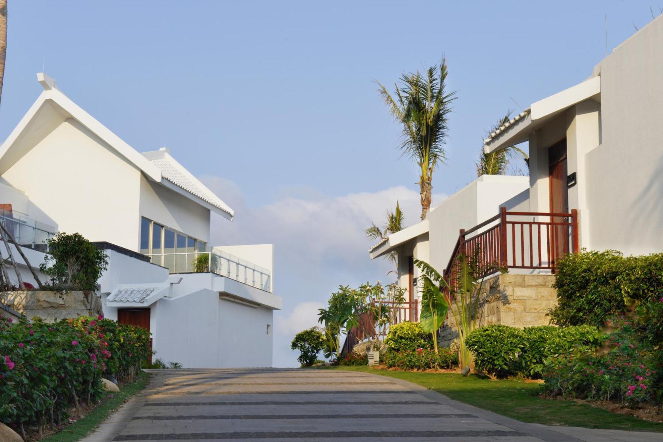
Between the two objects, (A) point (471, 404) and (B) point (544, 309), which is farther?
(B) point (544, 309)

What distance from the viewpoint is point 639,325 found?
10344 millimetres

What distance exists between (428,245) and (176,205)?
10.9m

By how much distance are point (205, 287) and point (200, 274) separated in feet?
1.79

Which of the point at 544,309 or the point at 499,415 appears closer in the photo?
the point at 499,415

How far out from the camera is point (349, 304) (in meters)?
22.0

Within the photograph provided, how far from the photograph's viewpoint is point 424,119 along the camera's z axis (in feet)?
84.6

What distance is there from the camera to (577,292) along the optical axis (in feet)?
43.8

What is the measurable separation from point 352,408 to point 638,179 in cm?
660

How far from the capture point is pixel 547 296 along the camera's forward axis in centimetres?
1432

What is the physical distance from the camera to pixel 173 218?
30625mm

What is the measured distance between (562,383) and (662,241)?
11.2 ft

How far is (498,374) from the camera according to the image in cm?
1332

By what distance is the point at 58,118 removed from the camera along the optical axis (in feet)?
95.0

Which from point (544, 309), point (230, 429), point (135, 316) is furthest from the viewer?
point (135, 316)

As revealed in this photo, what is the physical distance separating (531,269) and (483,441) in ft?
23.2

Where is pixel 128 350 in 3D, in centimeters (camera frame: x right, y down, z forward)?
(-360, 229, 1369)

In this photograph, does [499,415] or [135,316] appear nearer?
[499,415]

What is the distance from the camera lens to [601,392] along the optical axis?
10.1 meters

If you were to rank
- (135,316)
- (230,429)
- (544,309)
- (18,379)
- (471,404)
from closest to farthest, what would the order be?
(18,379)
(230,429)
(471,404)
(544,309)
(135,316)

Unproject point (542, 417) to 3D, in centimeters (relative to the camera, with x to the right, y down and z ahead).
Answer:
(255, 238, 934)

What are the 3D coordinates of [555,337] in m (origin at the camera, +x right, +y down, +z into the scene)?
(3.54, 1.84, 12.23)

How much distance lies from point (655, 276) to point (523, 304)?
2.79 m
